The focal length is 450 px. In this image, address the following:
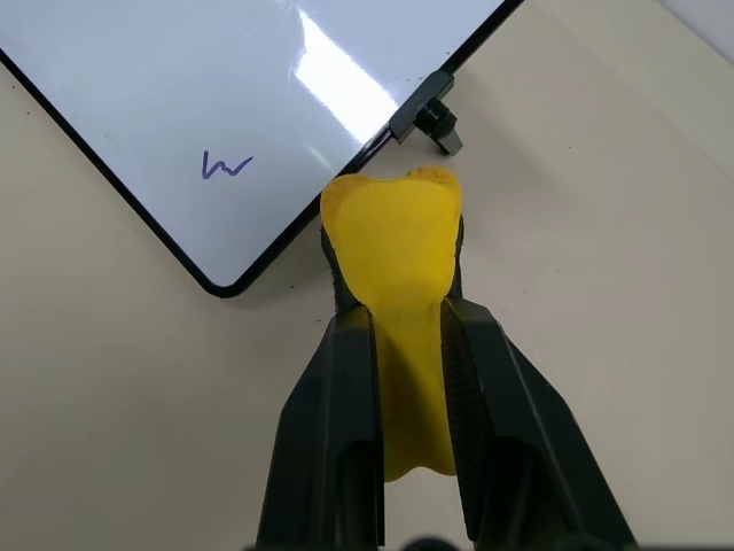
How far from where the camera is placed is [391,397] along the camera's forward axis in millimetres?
94

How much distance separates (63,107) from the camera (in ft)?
0.729

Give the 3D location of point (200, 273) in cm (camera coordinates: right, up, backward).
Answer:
(-7.5, 0.0, -21.0)

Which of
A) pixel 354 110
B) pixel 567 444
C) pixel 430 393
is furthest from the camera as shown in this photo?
pixel 354 110

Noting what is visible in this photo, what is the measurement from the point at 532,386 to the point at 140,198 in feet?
0.680

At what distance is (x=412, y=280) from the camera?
0.096m

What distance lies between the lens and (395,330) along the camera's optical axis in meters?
0.095

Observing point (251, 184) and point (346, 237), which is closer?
point (346, 237)

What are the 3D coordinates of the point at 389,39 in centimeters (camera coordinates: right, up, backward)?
(1.2, 10.3, -19.7)

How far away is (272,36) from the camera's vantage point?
206 millimetres

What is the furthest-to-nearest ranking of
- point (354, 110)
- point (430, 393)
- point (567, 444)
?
point (354, 110) > point (430, 393) > point (567, 444)

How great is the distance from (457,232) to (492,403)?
4.8cm

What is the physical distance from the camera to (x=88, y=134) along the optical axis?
0.724ft

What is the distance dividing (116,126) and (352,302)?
0.186m

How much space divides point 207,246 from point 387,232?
0.450ft

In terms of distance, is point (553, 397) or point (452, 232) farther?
point (452, 232)

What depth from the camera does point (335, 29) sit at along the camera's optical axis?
7.91 inches

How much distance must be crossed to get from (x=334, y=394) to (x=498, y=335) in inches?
1.15

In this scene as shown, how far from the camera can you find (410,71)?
196 millimetres

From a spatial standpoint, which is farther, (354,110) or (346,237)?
(354,110)

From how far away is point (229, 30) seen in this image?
0.686ft

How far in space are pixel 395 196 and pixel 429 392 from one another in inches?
1.67

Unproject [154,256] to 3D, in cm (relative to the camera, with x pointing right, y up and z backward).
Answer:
(-10.0, 0.9, -21.8)
